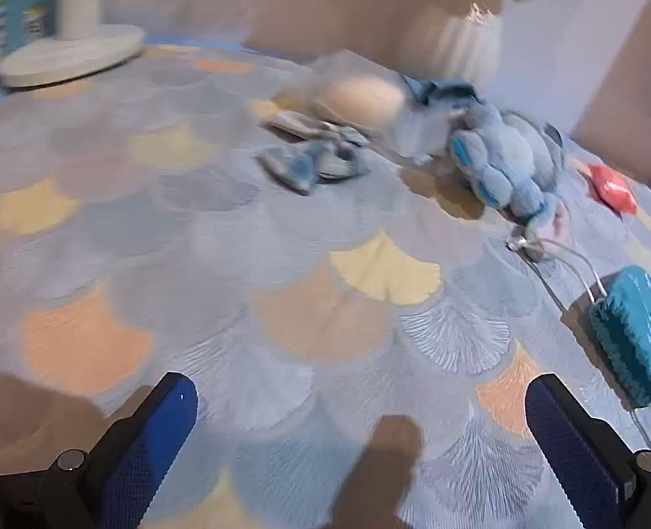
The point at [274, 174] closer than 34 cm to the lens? Yep
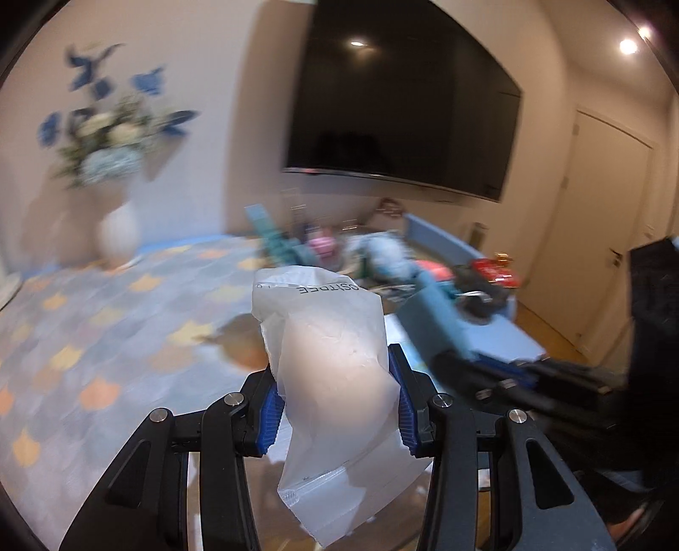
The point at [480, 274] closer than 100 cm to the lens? Yep
